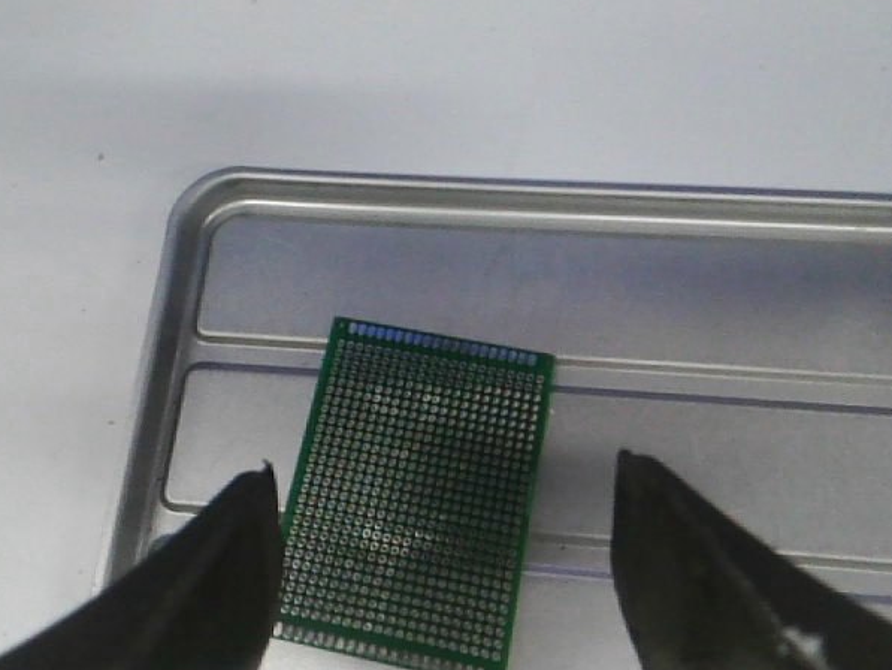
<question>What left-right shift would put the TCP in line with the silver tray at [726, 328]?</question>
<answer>I'd say 74 mm to the right.</answer>
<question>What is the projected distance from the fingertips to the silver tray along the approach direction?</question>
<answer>84 mm from the fingertips.</answer>
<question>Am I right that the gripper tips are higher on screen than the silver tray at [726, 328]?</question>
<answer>No.</answer>
